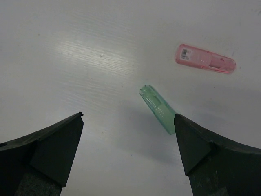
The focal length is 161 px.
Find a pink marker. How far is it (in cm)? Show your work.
Location: (205, 59)
Endpoints: (176, 52), (235, 68)
Span in pixels = √((235 − 176)² + (68 − 52)²) = 61 px
Actual span ≈ 8.6 cm
Depth = focal length × actual span ÷ span in pixels = 161 × 8.6 ÷ 61 = 22.7 cm
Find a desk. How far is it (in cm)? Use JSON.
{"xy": [61, 49], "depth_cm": 25.5}
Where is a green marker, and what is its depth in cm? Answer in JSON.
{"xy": [159, 109], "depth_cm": 24.1}
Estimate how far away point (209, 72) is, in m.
0.235
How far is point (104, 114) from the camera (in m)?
0.259
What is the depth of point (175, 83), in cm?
24.2
